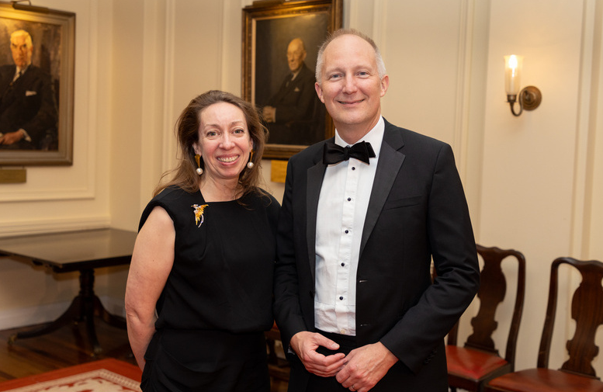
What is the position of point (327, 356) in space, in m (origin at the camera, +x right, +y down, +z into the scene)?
(0.08, 0.48, 1.98)

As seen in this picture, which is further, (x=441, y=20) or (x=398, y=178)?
(x=441, y=20)

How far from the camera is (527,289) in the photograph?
394cm

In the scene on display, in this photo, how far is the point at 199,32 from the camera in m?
5.75

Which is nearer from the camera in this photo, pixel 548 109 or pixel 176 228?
pixel 176 228

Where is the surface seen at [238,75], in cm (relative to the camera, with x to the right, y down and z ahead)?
(-53, -101, 549)

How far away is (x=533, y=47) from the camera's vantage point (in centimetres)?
381

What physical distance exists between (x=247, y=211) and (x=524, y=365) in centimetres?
242

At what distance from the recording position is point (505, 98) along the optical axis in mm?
3941

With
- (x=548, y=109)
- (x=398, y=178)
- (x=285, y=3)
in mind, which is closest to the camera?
(x=398, y=178)

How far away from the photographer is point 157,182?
6078 millimetres

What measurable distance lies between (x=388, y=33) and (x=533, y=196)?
4.89 ft

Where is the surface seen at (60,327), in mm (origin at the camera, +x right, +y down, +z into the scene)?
(-2064, 1121, 5593)

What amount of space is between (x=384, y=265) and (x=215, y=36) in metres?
4.09

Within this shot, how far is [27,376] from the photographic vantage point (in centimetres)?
478

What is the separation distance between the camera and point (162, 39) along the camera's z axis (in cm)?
603

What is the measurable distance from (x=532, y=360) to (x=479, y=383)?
624 millimetres

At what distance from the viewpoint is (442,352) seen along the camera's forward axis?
83.3 inches

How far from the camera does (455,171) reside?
204cm

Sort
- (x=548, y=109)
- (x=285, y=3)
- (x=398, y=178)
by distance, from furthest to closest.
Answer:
(x=285, y=3) > (x=548, y=109) > (x=398, y=178)

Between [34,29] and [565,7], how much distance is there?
4476mm

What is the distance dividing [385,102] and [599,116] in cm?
138

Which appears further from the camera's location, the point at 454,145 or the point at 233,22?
the point at 233,22
